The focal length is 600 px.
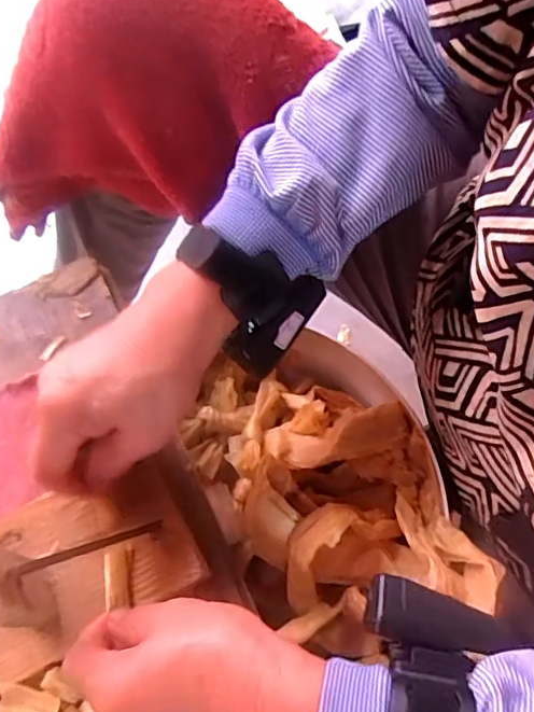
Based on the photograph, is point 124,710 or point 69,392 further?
point 69,392

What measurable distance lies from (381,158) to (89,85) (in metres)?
0.183

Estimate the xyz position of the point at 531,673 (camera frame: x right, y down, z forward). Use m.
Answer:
(0.116, 0.139, 0.248)

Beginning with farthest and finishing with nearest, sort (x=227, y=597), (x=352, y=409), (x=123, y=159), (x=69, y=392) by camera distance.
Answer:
(x=352, y=409) > (x=123, y=159) > (x=227, y=597) > (x=69, y=392)

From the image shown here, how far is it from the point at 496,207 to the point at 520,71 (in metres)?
0.058

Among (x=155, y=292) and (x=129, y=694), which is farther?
(x=155, y=292)

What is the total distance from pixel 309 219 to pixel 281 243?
0.75 inches

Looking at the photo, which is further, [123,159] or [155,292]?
[123,159]

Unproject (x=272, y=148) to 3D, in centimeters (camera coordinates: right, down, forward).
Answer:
(0.4, -11.0, 33.0)

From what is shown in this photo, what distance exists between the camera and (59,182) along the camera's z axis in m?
0.424

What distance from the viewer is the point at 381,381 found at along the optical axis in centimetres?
43.4

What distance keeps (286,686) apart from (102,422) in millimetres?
154

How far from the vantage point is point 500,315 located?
269mm

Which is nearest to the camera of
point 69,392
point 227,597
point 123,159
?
point 69,392

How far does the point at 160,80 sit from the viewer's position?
0.366 m

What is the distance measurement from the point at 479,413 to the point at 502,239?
0.395ft

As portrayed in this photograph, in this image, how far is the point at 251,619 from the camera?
277mm

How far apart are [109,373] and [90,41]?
0.191m

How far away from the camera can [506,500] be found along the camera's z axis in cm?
33.4

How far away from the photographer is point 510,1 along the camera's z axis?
0.244m

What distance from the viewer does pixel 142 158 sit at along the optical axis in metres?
0.393

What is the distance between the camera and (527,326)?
26.8 centimetres

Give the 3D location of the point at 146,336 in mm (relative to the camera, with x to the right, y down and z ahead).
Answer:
(-61, -9, 313)
